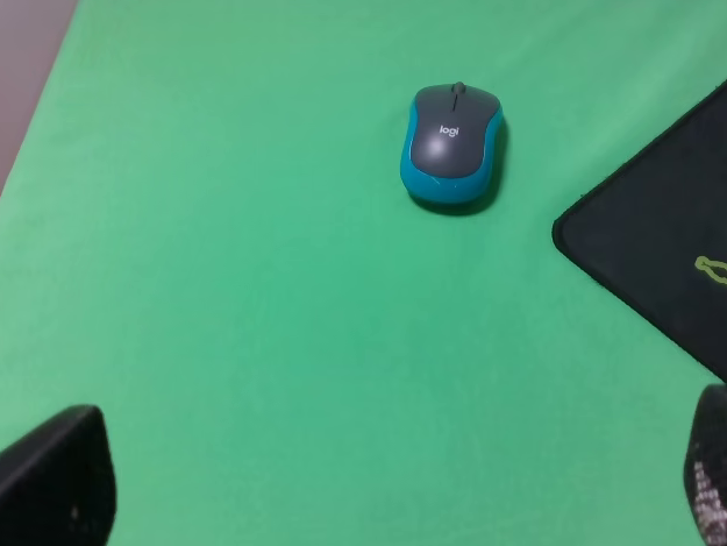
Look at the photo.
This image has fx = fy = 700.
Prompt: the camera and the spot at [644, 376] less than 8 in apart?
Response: no

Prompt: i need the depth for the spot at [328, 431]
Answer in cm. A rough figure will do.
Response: I'd say 36 cm.

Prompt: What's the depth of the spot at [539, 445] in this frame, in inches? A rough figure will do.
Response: It's 14 in away.

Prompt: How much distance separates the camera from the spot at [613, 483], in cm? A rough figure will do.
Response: It's about 34 cm away.

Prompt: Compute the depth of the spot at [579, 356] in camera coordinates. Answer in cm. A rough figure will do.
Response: Roughly 38 cm.

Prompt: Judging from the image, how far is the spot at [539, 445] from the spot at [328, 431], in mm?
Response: Looks like 106 mm.

